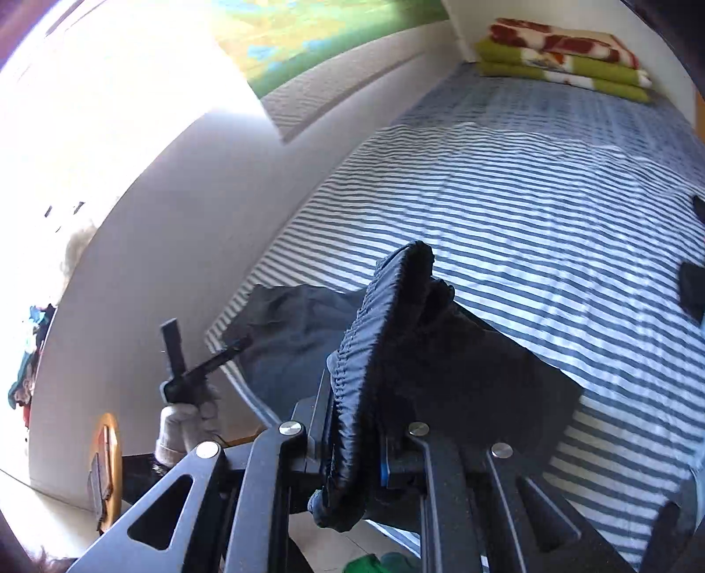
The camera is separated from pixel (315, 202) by 74.7 centimeters.
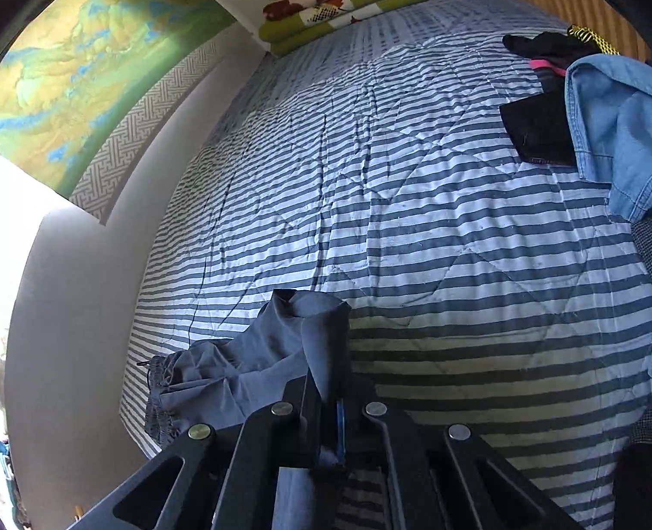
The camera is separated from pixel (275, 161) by 49.8 centimeters.
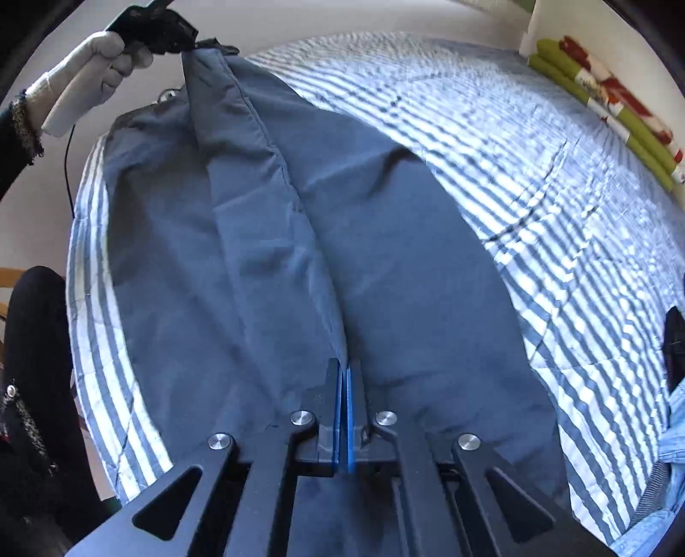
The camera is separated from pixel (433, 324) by 14.8 centimeters.
